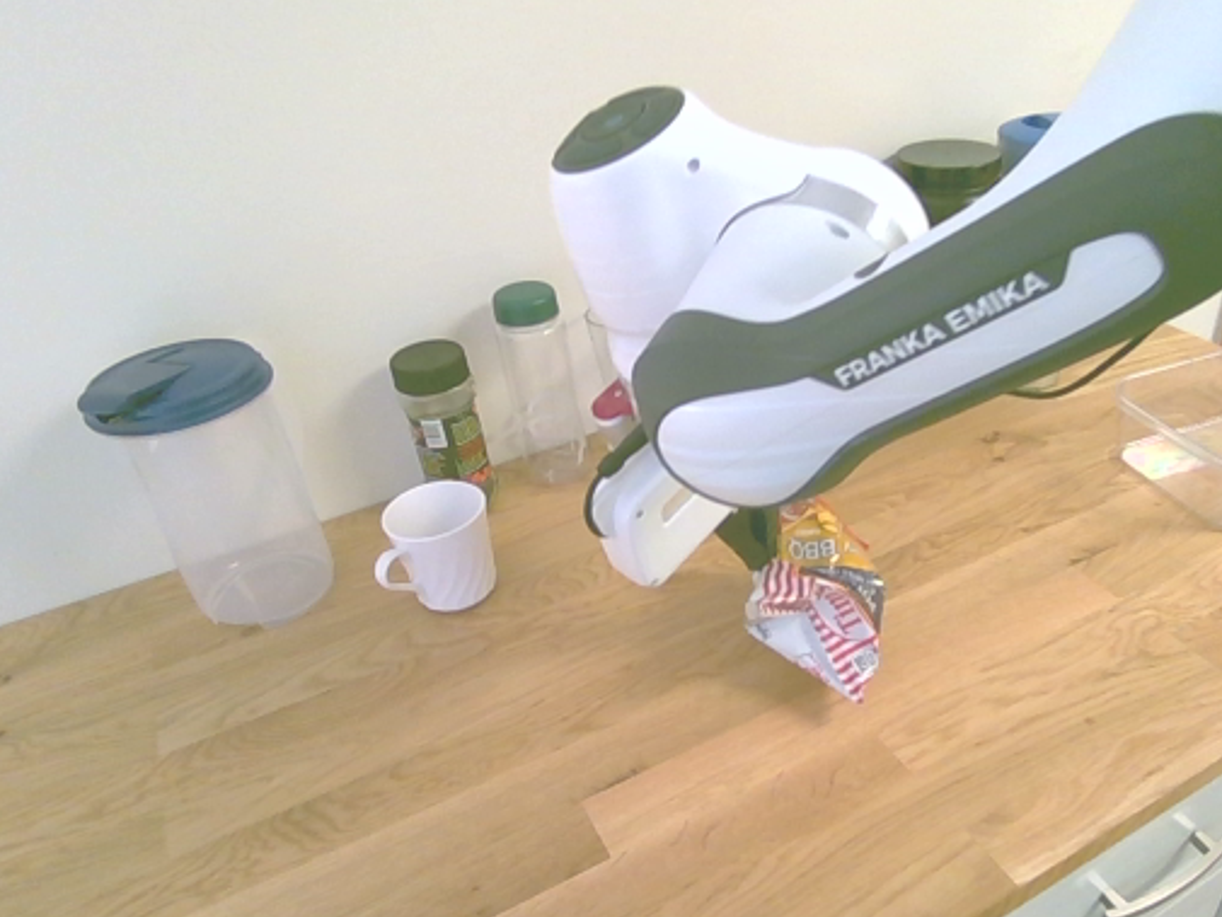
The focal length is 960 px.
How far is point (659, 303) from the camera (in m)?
0.462
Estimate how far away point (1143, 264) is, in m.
0.287
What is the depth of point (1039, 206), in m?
0.286
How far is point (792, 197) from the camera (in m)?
0.416
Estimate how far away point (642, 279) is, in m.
0.452
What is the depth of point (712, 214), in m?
0.436
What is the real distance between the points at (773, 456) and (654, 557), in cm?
20.5
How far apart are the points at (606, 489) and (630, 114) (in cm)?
19.6
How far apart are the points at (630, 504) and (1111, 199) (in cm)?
31.6
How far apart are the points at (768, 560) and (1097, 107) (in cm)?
43.0
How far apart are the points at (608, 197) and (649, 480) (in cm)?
16.5
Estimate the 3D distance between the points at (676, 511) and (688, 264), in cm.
16.2
